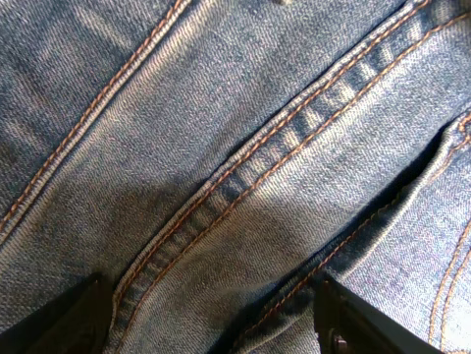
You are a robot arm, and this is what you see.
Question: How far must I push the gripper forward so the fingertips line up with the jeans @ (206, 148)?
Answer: 1.2 cm

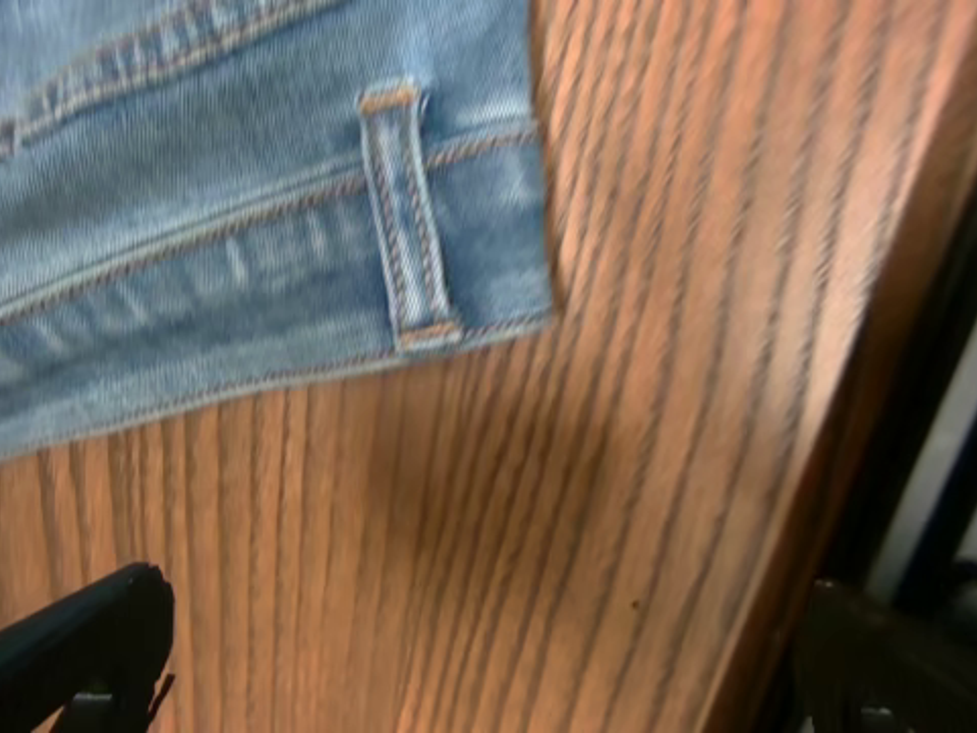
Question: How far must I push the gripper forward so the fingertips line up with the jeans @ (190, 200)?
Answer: 6.6 cm

